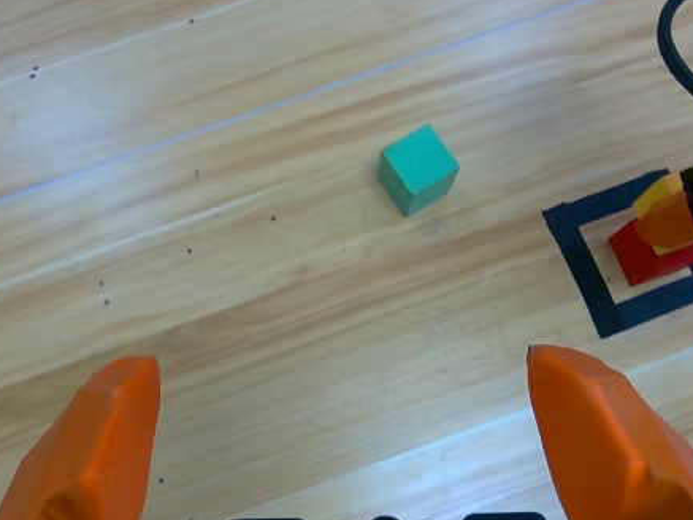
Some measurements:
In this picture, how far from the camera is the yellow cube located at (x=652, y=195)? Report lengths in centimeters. 37.3cm or so.
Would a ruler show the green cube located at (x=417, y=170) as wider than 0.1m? No
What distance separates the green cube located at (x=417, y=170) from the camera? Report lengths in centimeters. About 42.7cm.
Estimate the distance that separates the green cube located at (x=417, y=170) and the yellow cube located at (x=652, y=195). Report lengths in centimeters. I'd say 14.6cm.
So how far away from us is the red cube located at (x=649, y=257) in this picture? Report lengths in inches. Around 16.3in.
